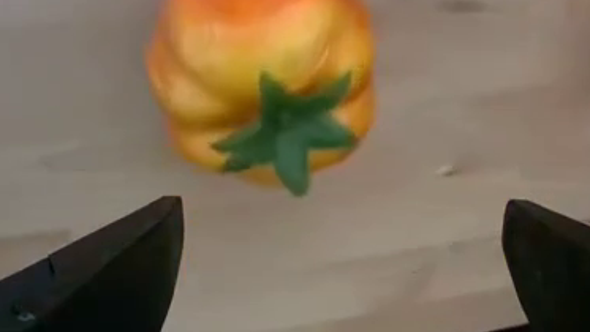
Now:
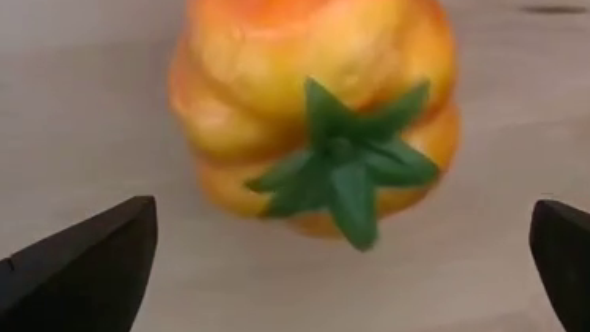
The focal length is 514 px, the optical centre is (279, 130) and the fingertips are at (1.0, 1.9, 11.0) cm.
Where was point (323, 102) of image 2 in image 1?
[272, 86]
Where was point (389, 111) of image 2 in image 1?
[322, 94]
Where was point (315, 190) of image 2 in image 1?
[263, 151]
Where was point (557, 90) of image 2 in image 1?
[459, 71]
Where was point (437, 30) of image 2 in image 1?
[361, 31]
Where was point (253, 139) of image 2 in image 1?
[217, 112]
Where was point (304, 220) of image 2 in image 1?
[253, 173]
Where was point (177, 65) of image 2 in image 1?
[156, 48]
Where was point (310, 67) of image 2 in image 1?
[264, 59]
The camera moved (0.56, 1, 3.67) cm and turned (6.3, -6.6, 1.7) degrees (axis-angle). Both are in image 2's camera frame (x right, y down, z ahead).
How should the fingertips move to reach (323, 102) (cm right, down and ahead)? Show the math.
In image 1: (272, 86)
Lens distortion: small
With the camera's turn undone = (272, 86) rotated by (-6.3, 6.6, -1.7) degrees = (331, 142)
Parallax in y = 142 - 102 = 40 px
Pixels from centre = 142 - 130 = 12 px
Depth = (focal length · move down - pixels from centre · move ahead) / parallax = (514 · 1 - 12 · 3.67) / 40 = (514 - 44.04) / 40 = 469.96 / 40 = 11.7 cm
Right of the camera = (x - centre x) · depth / focal length = (323 - 279) · 11.7 / 514 = 1.0 cm
Down from the camera = (y - centre y) · depth / focal length = (102 - 130) · 11.7 / 514 = -0.6 cm
From the fingertips = (right, down, depth) - fingertips = (1.0, -0.6, 11.7) - (1.0, 1.9, 11.0) = (0.0, -2.5, 0.7) cm
Would the fingertips close on that exact spot? no
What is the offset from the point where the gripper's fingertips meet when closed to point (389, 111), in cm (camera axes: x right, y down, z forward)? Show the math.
In image 1: (322, 94)
Lens distortion: small
With the camera's turn undone = (322, 94) rotated by (-6.3, 6.6, -1.7) degrees = (382, 148)
Parallax in y = 148 - 111 = 37 px
Pixels from centre = 148 - 130 = 18 px
Depth = (focal length · move down - pixels from centre · move ahead) / parallax = (514 · 1 - 18 · 3.67) / 37 = (514 - 66.06) / 37 = 447.94 / 37 = 12.1 cm
Right of the camera = (x - centre x) · depth / focal length = (389 - 279) · 12.1 / 514 = 2.6 cm
Down from the camera = (y - centre y) · depth / focal length = (111 - 130) · 12.1 / 514 = -0.4 cm
From the fingertips = (right, down, depth) - fingertips = (2.6, -0.4, 12.1) - (1.0, 1.9, 11.0) = (1.6, -2.3, 1.1) cm
Would the fingertips close on that exact spot? no
